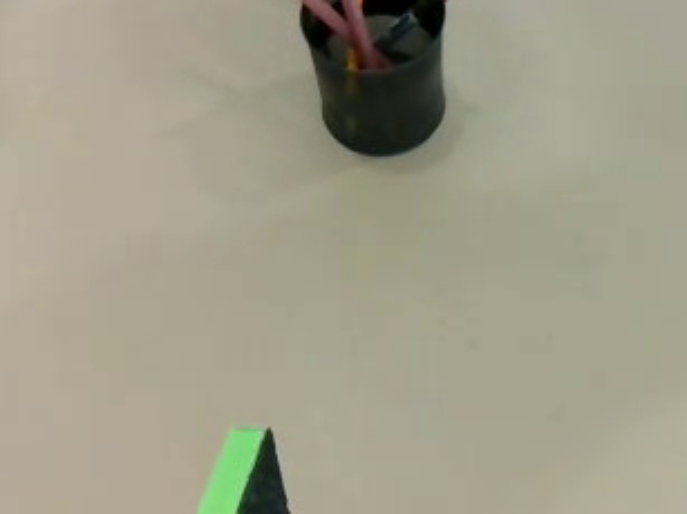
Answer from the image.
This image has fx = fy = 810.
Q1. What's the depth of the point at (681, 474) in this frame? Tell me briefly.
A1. About 42.7 centimeters from the camera.

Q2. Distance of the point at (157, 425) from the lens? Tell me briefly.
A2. Close to 47.4 centimeters.

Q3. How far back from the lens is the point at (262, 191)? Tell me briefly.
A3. 52.1 centimeters.

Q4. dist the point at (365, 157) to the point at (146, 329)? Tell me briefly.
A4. Around 17.7 centimeters, point to point.

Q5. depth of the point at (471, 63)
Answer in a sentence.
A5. It's 53.8 centimeters away.

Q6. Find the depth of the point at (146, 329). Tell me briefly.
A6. Depth: 49.6 centimeters.

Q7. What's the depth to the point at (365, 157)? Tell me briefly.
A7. 52.1 centimeters from the camera.

